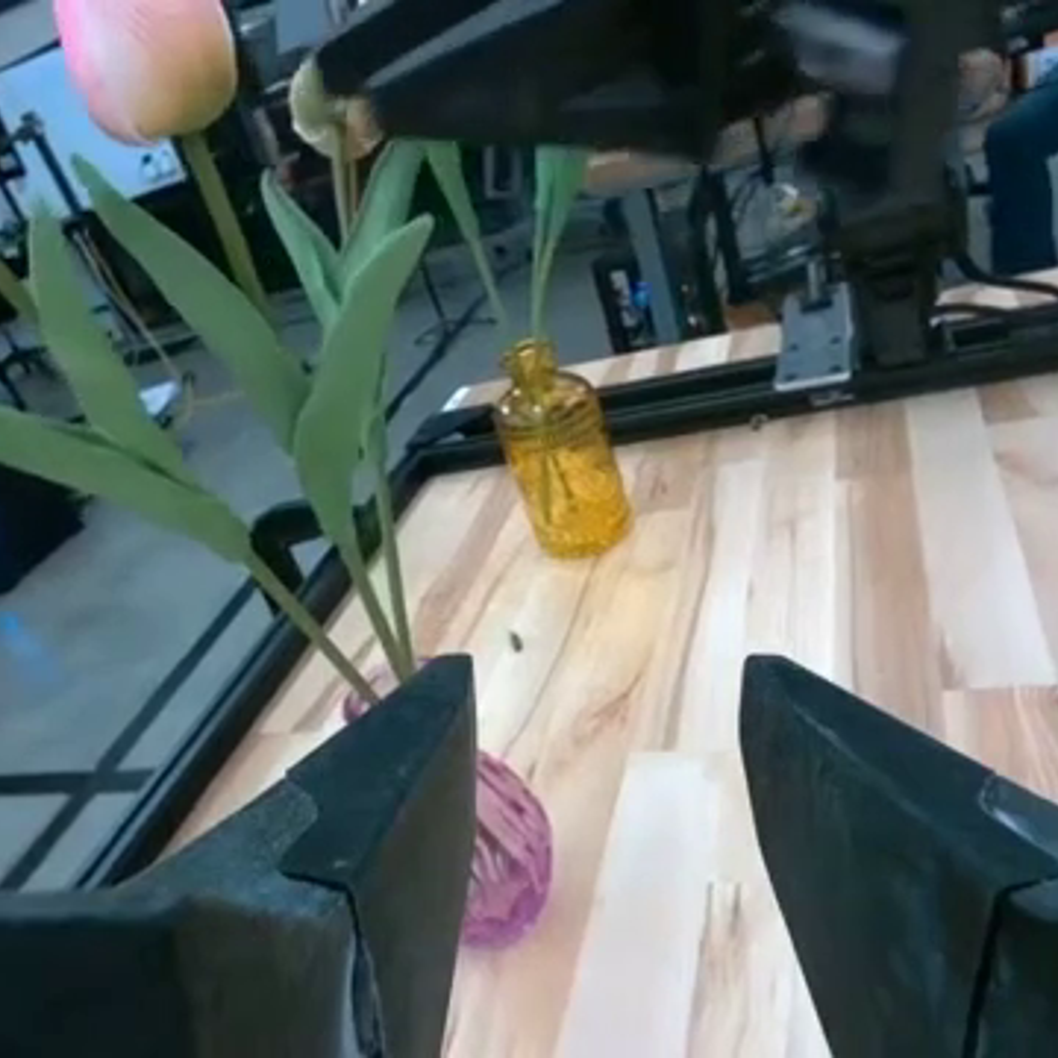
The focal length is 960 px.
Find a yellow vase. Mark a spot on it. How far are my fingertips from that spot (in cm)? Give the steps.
Where the fingertips would meet: pixel (609, 705), depth: about 11.0 cm
Yellow vase: pixel (548, 415), depth: about 55.8 cm
Forward = object depth - fingertip depth = 55.8 - 11.0 = 44.8 cm
Right of the fingertips: about 0.6 cm
Down from the fingertips: about -9.1 cm
Total distance = sqrt(forward^2 + right^2 + down^2) = sqrt(44.8^2 + 0.6^2 + (-9.1)^2) = 45.7 cm
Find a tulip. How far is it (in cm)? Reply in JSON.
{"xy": [148, 48], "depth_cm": 17.2}
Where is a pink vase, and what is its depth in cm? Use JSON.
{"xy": [506, 894], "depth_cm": 33.9}
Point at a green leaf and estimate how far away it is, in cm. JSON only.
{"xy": [213, 307], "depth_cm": 20.4}
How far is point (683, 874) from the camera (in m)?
0.360
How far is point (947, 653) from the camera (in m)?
0.417
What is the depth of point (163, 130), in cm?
18.3
